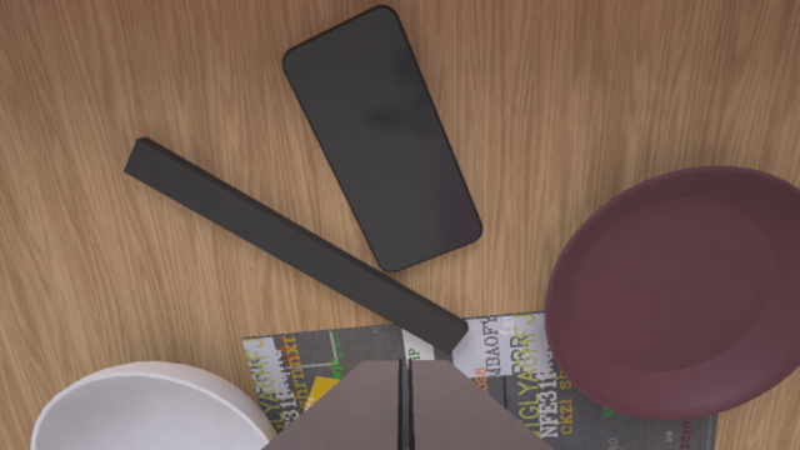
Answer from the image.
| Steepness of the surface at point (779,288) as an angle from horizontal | 30° |
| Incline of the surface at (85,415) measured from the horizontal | 49° |
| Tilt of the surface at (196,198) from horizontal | 0° |
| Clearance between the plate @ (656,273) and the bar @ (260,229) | 4.8 centimeters |
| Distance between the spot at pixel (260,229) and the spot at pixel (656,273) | 25.3 centimeters |
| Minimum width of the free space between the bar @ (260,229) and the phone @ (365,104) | 0.4 centimeters |
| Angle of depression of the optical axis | 71° |
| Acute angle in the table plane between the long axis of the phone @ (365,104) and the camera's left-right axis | 66° |
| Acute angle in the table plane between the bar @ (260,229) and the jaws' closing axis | 32° |
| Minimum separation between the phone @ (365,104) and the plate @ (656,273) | 4.7 centimeters |
